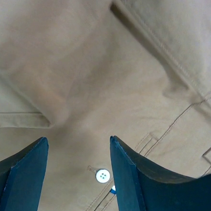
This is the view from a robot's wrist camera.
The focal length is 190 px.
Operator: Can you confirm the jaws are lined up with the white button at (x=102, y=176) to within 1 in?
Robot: no
